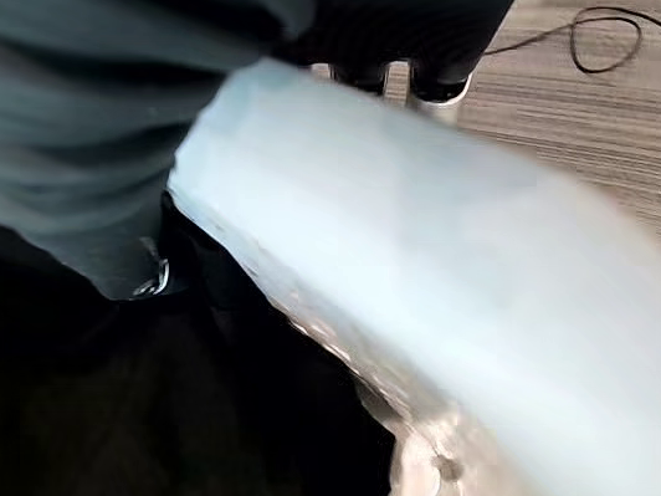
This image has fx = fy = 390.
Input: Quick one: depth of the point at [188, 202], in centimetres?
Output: 6.7 centimetres
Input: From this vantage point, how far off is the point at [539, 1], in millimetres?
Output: 709 millimetres
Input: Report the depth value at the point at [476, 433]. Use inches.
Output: 2.2 inches
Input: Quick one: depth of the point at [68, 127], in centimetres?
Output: 4.3 centimetres
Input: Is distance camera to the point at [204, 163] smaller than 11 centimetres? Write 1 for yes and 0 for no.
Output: 1
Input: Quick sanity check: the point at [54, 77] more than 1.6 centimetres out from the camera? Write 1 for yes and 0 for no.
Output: 1
